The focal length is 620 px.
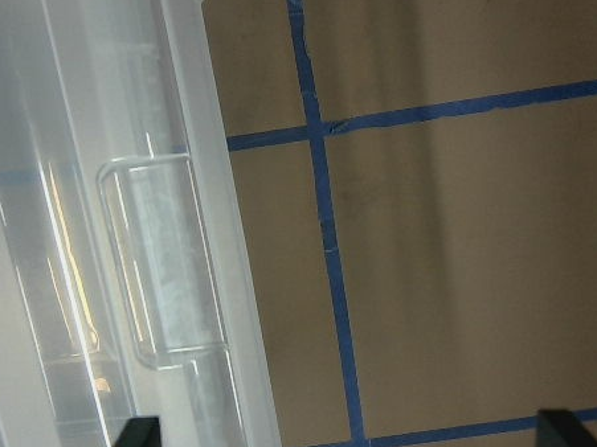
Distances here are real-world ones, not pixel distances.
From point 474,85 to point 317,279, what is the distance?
6.71 inches

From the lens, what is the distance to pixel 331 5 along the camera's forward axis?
1.292ft

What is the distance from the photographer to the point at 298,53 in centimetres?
40.1

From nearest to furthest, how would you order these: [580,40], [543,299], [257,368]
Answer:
[257,368] < [580,40] < [543,299]

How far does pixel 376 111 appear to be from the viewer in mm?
410

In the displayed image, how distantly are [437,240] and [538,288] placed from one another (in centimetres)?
8.1

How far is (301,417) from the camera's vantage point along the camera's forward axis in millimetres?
463

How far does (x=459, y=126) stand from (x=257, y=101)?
13.7 cm

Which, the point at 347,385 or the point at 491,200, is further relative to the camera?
the point at 347,385

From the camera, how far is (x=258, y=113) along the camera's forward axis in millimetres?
410

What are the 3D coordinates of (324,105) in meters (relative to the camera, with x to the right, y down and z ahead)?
(0.018, -0.079, 0.409)

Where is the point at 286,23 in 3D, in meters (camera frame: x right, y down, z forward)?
(-0.008, -0.130, 0.396)

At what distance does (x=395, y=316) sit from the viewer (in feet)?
1.457

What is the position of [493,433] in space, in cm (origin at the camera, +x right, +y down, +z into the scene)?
(14.6, 15.7, 46.6)

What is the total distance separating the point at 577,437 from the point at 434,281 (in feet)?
1.016

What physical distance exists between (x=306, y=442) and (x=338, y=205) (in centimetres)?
18.3

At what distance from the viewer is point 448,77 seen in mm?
404

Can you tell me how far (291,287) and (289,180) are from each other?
77 mm

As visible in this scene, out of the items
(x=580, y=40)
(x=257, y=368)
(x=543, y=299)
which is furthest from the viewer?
(x=543, y=299)

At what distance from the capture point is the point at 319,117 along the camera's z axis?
0.410 metres

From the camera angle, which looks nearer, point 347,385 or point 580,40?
point 580,40

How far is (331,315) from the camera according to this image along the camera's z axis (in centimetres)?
44.4
